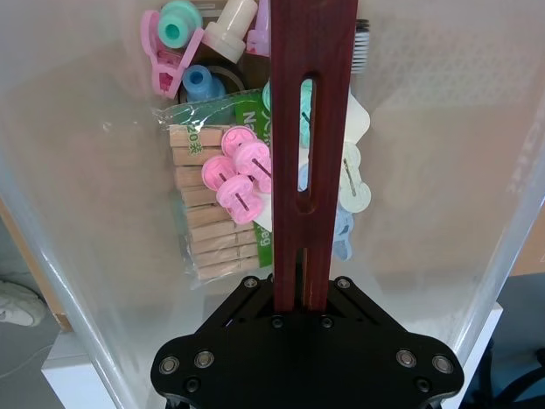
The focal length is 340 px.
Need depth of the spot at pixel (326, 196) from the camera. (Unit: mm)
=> around 107 mm
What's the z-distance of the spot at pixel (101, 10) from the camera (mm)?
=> around 210 mm
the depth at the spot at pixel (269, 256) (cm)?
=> around 29.3 cm
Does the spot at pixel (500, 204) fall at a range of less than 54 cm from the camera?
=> yes
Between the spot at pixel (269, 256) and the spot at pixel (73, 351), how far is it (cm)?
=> around 24.1 cm
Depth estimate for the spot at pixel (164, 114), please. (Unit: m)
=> around 0.223 m
